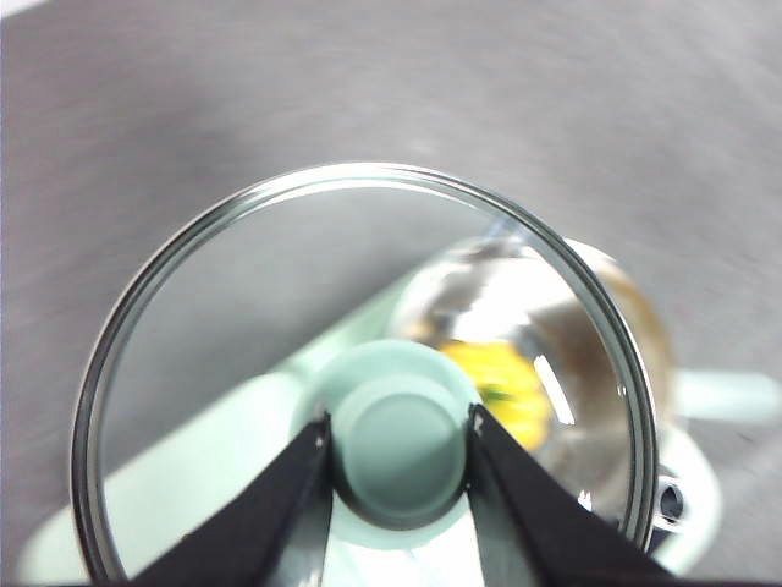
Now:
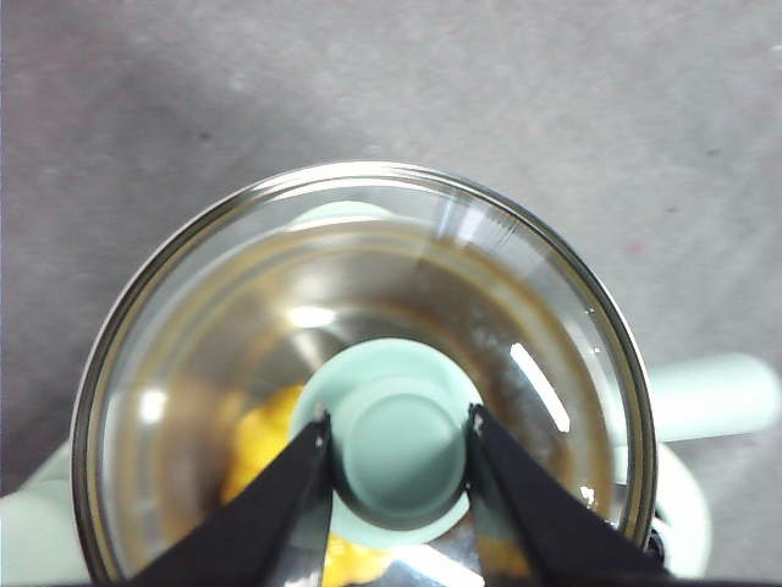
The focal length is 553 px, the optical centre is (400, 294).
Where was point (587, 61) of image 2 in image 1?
[665, 178]
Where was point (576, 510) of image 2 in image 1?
on the gripper
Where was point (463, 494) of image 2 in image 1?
moved
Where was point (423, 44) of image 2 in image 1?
[551, 145]
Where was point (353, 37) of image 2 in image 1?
[503, 132]
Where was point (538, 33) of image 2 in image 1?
[632, 153]
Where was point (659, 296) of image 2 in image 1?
[700, 354]
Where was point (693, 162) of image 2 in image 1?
[734, 263]
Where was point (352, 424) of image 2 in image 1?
moved
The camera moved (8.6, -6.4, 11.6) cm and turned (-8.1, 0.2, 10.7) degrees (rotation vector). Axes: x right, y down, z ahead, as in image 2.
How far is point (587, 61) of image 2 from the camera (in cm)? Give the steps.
Same point in image 1: (665, 178)
Lens distortion: small
With the camera's turn undone = (665, 178) rotated by (8.1, -0.2, -10.7) degrees = (640, 44)
Parallax in x = 640 - 587 = 53 px
Pixels from centre = 640 - 400 = 240 px
Depth = (focal length * move right - pixels from centre * move ahead) / parallax = (553 * 8.6 - 240 * 11.6) / 53 = (4755.8 - 2784) / 53 = 1971.8 / 53 = 37.2 cm
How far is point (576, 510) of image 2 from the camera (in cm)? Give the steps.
Same point in image 1: it moves with the camera, so can't triangulate
Depth: about 8.0 cm
